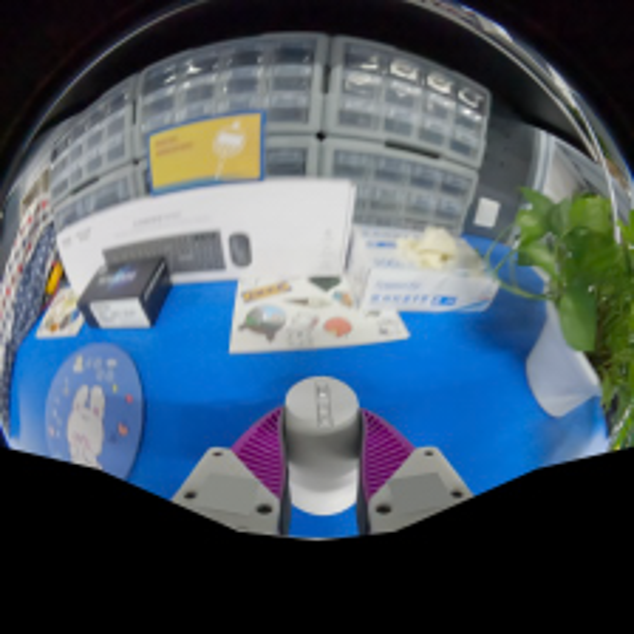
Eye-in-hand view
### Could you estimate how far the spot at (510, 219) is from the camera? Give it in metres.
0.538 m

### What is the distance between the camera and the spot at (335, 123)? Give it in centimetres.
25.6 cm

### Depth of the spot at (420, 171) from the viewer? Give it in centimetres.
31.6 cm

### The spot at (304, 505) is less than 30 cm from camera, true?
yes

